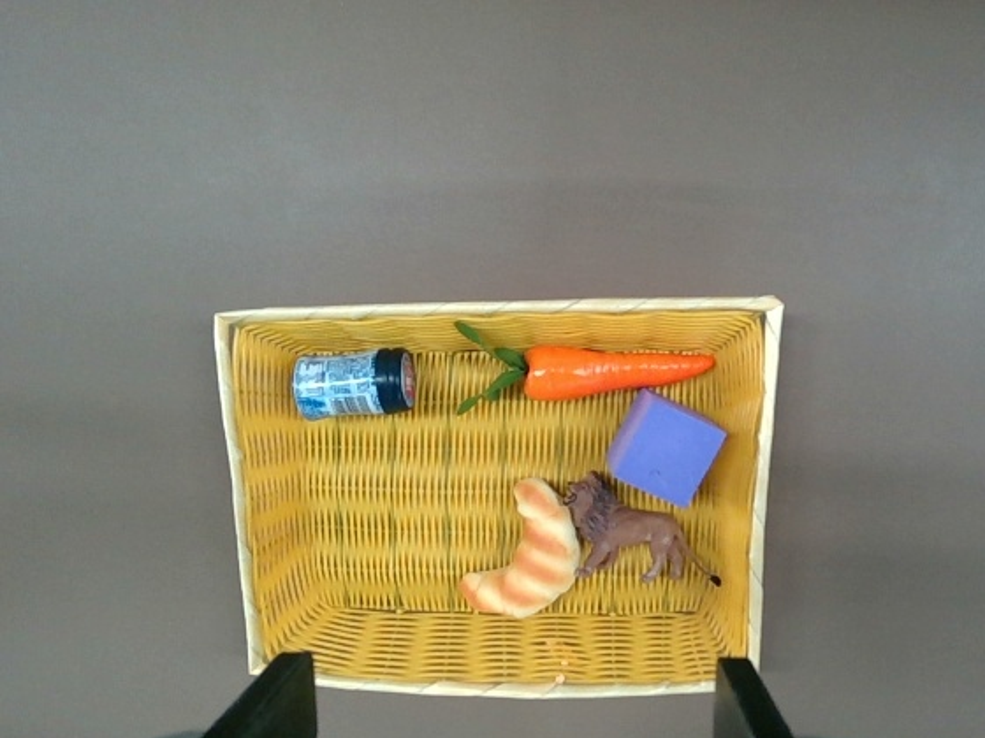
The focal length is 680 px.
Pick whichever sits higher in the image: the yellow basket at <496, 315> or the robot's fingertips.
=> the yellow basket at <496, 315>
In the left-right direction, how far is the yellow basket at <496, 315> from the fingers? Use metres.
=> 0.034 left
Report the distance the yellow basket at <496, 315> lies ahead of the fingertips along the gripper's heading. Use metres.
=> 0.317
